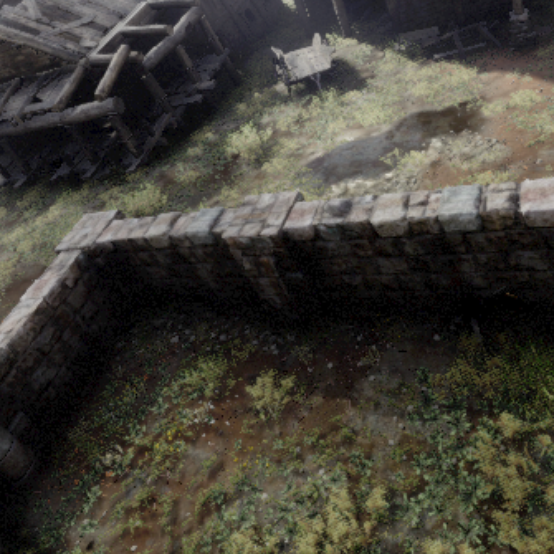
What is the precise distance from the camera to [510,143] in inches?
530

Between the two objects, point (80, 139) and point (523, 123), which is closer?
point (523, 123)

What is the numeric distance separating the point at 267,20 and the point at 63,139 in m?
13.5

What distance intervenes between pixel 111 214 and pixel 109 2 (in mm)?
14402

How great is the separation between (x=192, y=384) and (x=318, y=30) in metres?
21.5

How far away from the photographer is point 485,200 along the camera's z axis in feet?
27.4

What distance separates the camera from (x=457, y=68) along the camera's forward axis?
57.4ft

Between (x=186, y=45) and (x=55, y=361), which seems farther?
(x=186, y=45)

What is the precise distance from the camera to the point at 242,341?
11.8 m

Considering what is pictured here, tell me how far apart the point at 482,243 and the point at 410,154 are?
21.5ft

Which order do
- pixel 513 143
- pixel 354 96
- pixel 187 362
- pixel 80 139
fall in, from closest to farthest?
1. pixel 187 362
2. pixel 513 143
3. pixel 354 96
4. pixel 80 139

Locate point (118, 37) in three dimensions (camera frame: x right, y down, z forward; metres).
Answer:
(-6.57, -9.92, 20.56)

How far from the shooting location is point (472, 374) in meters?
8.97

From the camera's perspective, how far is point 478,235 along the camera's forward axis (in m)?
8.60

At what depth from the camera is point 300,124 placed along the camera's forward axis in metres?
18.2

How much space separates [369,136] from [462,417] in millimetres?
9934

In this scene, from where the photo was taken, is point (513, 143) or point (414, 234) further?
point (513, 143)

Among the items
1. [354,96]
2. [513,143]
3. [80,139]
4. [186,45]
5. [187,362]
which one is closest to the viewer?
[187,362]

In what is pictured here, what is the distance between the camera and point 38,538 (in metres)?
10.1

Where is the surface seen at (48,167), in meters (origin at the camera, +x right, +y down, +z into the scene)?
(-9.63, -4.71, 22.09)

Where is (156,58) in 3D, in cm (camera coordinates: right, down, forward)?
(-466, -843, 1930)

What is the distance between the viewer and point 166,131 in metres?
20.3

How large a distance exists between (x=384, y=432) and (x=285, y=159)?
1013 centimetres
